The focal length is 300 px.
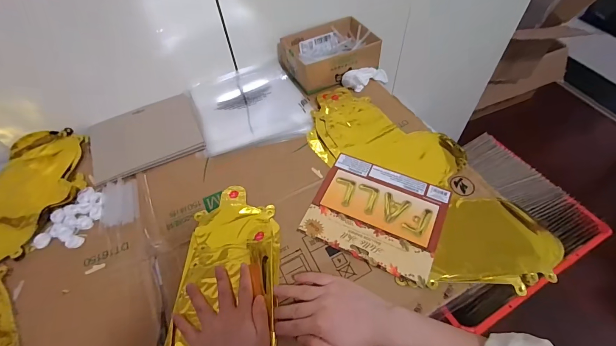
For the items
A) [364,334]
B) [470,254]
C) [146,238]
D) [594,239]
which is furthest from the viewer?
[594,239]

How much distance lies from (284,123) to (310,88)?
14.8cm

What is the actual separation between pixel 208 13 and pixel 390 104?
15.45 inches

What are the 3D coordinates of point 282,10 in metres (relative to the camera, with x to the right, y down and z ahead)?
(-0.059, -0.382, 0.709)

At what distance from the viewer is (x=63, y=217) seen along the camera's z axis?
0.481 metres

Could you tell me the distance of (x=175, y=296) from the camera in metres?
0.414

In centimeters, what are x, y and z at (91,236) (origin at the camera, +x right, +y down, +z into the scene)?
(-33.5, 9.9, 46.8)

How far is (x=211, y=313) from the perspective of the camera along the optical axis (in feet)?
1.286

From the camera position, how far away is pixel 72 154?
569mm

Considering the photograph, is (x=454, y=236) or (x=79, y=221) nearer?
(x=454, y=236)

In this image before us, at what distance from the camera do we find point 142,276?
0.431 meters

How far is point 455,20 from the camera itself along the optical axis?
1.187 m

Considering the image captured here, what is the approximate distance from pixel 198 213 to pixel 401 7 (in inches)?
26.68

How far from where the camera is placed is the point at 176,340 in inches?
14.87

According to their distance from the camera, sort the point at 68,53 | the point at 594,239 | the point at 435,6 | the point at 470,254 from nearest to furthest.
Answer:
the point at 470,254
the point at 68,53
the point at 594,239
the point at 435,6

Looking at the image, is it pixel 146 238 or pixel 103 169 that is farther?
pixel 103 169

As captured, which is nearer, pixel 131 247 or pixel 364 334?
pixel 364 334

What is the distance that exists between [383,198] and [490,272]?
0.174 meters

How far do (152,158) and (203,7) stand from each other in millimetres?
302

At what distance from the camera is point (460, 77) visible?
1.290 meters

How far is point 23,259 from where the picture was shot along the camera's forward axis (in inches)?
17.87

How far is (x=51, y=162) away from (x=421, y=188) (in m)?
0.677

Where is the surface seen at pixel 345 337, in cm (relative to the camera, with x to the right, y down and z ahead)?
(4.3, 19.2, 35.4)
